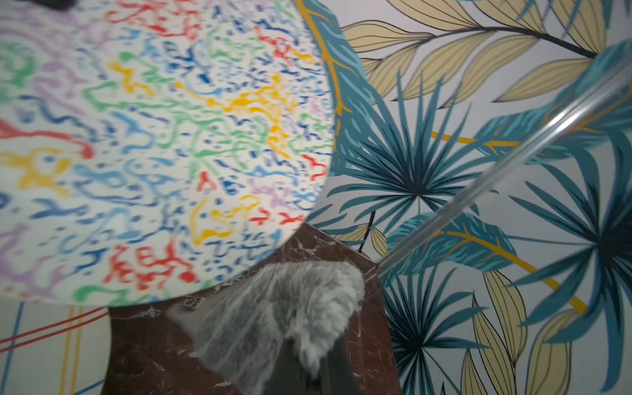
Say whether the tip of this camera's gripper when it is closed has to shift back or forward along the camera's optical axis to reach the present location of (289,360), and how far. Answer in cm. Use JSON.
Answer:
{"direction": "back", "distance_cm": 2.8}

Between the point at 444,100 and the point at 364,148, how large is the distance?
215mm

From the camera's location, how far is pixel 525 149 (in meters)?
0.563

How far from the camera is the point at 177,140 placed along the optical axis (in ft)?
0.453

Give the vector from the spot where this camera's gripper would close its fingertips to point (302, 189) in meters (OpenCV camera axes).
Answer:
(-0.007, -0.054, 0.084)

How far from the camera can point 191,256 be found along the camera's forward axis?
5.11 inches

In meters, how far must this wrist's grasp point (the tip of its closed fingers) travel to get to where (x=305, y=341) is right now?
0.029

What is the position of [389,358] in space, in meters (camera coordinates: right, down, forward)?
(0.196, 0.379, 0.550)

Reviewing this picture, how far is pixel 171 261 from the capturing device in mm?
124

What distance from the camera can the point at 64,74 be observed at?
0.376 ft

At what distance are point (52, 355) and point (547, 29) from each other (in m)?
0.916

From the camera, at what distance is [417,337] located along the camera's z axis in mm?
589

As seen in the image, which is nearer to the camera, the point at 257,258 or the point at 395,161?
the point at 257,258

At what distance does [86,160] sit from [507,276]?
684 millimetres

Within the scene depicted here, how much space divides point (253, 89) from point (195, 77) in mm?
40

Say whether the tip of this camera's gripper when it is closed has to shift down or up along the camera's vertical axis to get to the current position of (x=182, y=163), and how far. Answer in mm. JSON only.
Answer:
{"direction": "up", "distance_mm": 68}

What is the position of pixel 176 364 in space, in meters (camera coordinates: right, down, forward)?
(-0.194, 0.231, 0.323)

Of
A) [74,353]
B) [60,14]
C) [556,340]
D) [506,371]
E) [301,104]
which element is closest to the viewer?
[60,14]

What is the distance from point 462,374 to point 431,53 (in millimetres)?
654

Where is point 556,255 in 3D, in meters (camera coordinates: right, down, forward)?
(0.480, 0.111, 0.432)

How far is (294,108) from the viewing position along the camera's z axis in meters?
0.191

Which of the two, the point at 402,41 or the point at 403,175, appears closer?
the point at 402,41

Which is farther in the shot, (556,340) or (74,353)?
(556,340)

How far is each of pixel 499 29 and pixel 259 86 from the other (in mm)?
587

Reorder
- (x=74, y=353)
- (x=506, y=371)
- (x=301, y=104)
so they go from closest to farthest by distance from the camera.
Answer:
(x=301, y=104) → (x=74, y=353) → (x=506, y=371)

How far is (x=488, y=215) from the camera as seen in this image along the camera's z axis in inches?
23.13

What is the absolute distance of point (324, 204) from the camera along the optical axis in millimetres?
719
